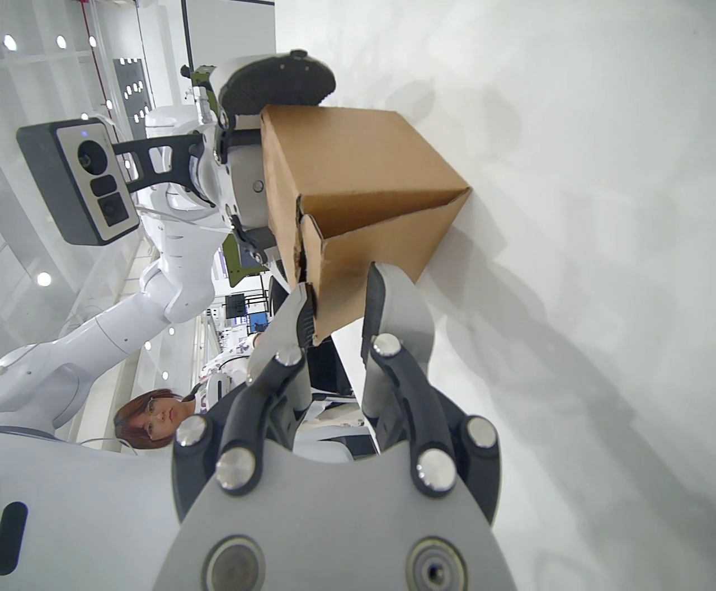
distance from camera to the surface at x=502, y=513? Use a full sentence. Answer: The estimated depth of the surface at x=502, y=513 from the camera is 12.9 centimeters.
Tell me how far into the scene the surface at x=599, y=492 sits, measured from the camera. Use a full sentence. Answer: Looking through the camera, the surface at x=599, y=492 is about 8.0 centimeters away.
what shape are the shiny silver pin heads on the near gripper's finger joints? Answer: round
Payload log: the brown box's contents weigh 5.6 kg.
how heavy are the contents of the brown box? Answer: 5.6 kg
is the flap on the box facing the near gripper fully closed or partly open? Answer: partly open
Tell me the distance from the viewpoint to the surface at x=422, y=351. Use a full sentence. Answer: The surface at x=422, y=351 appears at a camera distance of 8.8 centimeters.
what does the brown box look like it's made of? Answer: cardboard
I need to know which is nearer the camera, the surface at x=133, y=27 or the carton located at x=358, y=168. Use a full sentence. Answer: Between the surface at x=133, y=27 and the carton located at x=358, y=168, the one closer to the camera is the carton located at x=358, y=168.
